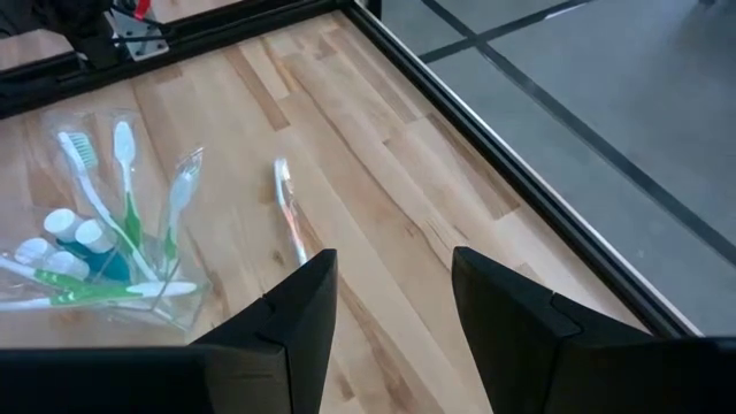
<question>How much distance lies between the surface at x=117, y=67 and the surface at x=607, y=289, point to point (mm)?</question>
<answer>The distance from the surface at x=117, y=67 to the surface at x=607, y=289 is 672 millimeters.</answer>
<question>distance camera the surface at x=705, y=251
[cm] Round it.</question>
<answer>The surface at x=705, y=251 appears at a camera distance of 134 centimeters.</answer>
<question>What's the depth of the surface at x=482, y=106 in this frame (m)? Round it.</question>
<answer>The estimated depth of the surface at x=482, y=106 from the camera is 1.70 meters.</answer>
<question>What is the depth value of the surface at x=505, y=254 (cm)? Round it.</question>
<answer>The surface at x=505, y=254 has a depth from the camera of 40 centimeters.</answer>
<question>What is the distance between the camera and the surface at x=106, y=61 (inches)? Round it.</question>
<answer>From the lens, the surface at x=106, y=61 is about 20 inches away.</answer>
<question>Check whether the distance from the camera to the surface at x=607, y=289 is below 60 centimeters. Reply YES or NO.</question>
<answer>YES</answer>
